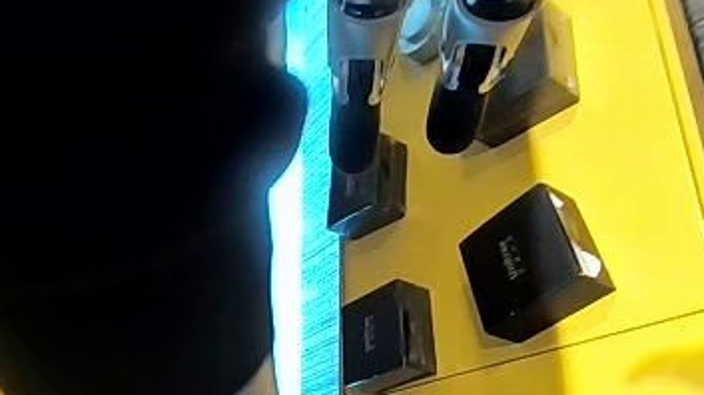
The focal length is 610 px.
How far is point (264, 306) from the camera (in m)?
0.080
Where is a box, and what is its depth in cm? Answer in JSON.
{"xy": [535, 270], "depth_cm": 49.8}
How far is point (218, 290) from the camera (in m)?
0.070
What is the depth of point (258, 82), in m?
0.059
